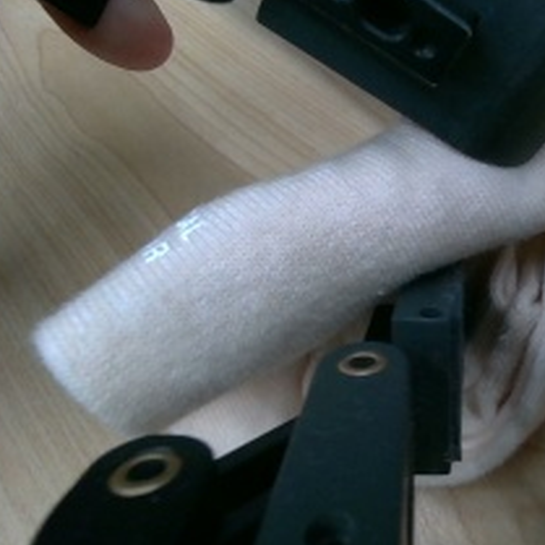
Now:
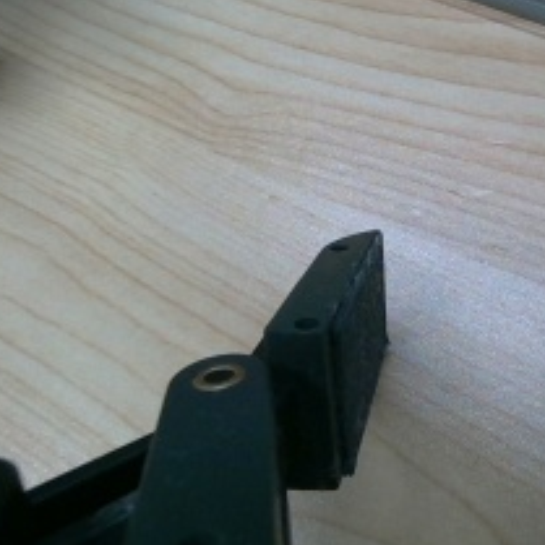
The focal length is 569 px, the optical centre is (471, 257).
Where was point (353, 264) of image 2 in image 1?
on the gripper
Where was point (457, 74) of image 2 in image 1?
out of view
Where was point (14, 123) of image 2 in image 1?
out of view
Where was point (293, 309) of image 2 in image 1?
on the gripper
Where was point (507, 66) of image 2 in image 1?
out of view
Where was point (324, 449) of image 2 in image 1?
on the gripper
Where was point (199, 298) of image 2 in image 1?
out of view
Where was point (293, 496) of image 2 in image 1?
on the gripper
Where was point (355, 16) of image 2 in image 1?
out of view
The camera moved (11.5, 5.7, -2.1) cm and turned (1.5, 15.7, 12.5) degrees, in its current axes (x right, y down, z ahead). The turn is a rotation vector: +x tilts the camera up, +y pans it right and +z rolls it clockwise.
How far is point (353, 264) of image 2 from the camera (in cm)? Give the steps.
In image 1: it moves with the camera, so can't triangulate
Depth ≈ 8.1 cm
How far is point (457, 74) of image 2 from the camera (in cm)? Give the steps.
In image 1: out of view, so can't triangulate
Depth ≈ 14.3 cm
